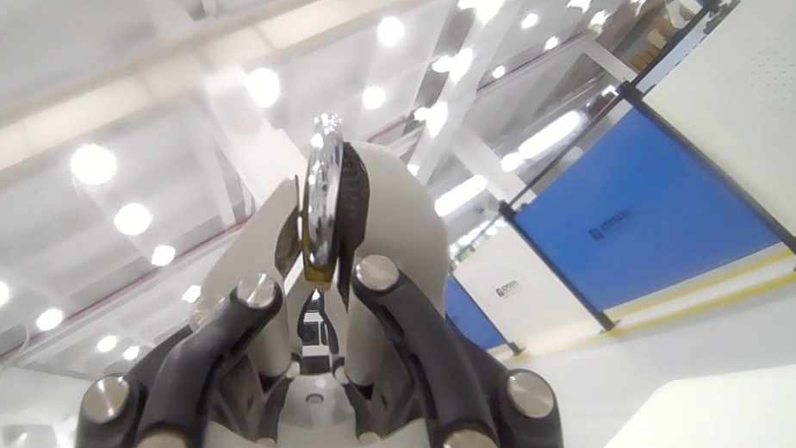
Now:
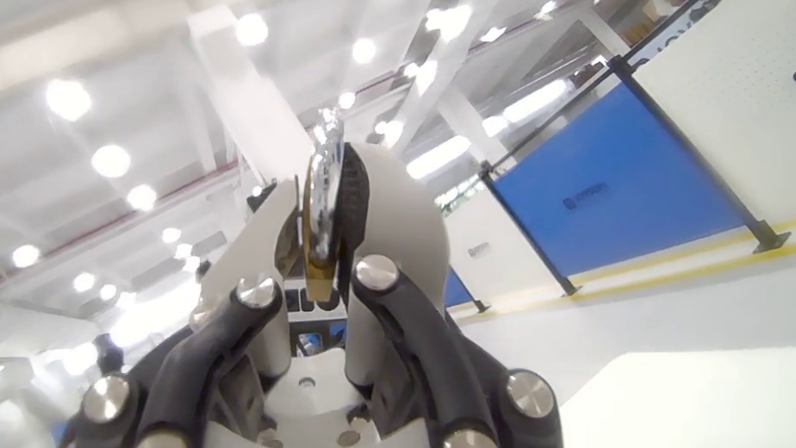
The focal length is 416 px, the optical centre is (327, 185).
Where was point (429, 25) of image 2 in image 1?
[436, 68]
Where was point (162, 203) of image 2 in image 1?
[182, 260]
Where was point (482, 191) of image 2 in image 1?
[504, 228]
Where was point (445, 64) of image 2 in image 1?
[455, 105]
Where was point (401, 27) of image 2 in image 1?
[409, 72]
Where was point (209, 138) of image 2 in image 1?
[227, 192]
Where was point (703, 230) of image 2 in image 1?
[739, 252]
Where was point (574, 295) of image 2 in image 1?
[612, 331]
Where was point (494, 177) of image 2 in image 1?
[515, 212]
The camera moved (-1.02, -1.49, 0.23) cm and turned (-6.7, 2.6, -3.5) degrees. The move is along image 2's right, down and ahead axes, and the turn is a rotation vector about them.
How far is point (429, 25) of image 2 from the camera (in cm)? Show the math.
In image 1: (436, 68)
Lens distortion: small
Corrected for the turn = (436, 68) rotated by (6.7, -2.6, 3.5) degrees = (429, 22)
Shift in y = 22 - 25 = -3 px, too small to triangulate
Estimated depth ≈ 484.2 cm
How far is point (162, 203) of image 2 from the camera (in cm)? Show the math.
In image 1: (182, 260)
Lens distortion: small
Corrected for the turn = (182, 260) rotated by (6.7, -2.6, 3.5) degrees = (160, 202)
Shift in x = 160 - 162 = -2 px, too small to triangulate
Estimated depth ≈ 501.0 cm
